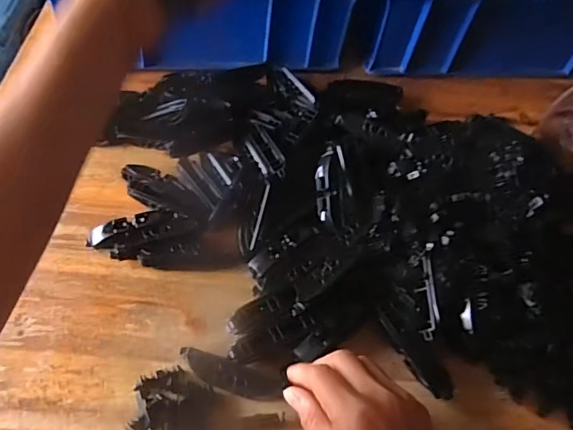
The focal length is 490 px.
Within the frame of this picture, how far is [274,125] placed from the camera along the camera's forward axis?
49.7cm

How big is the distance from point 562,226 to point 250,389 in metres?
0.30

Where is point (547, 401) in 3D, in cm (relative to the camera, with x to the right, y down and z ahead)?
(18.1, 13.3, 37.7)

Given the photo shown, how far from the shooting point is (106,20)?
250 mm

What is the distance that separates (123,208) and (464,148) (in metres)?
0.32

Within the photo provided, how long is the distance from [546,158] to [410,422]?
0.970 ft

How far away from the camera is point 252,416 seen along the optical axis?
34.5 centimetres

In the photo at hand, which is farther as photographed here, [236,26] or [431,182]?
[236,26]

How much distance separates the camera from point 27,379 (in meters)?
0.34

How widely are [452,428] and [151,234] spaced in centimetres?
27.0

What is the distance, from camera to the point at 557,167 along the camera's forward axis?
477 millimetres

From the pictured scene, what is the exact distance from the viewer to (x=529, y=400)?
380 millimetres

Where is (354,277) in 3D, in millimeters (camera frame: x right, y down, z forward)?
(51, 49, 396)

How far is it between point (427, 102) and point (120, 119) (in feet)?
1.13

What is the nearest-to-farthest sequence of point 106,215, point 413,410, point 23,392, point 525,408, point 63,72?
point 63,72 < point 413,410 < point 23,392 < point 525,408 < point 106,215

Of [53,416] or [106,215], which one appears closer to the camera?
[53,416]

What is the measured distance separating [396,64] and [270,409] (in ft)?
1.39

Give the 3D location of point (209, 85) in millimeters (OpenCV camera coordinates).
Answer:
(-88, -143, 527)

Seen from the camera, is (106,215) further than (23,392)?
Yes

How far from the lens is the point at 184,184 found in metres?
0.45

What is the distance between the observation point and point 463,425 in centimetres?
35.6

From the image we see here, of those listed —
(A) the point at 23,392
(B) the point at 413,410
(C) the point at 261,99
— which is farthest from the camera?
(C) the point at 261,99

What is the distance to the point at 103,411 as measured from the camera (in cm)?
33.8
